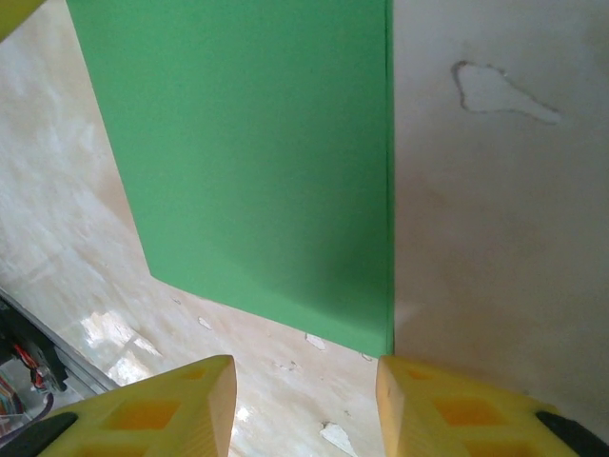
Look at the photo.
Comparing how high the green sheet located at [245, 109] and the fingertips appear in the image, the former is higher.
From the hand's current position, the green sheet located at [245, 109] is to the left.
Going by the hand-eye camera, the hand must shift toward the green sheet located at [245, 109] up.
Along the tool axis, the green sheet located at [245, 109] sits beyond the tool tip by 0.02 metres.
